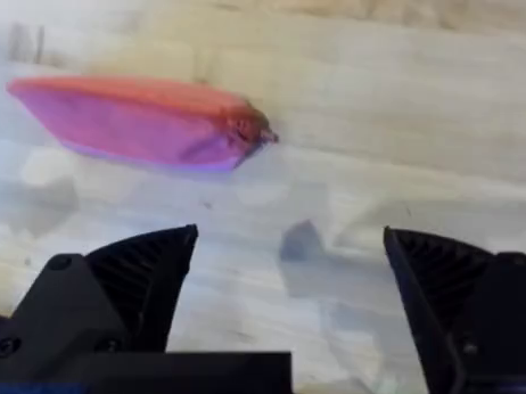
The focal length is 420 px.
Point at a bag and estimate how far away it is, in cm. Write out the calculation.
Location: (134, 118)
Edges: (24, 106), (274, 135)
Apparent size = √((274 - 24)² + (135 - 106)²) = 252 px
Real size ≈ 23.5 cm
Depth = focal length · real size / apparent size = 420 · 23.5 / 252 = 39.2 cm
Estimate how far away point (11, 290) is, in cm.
46.5
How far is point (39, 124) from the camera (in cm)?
46.8
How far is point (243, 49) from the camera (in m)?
0.43
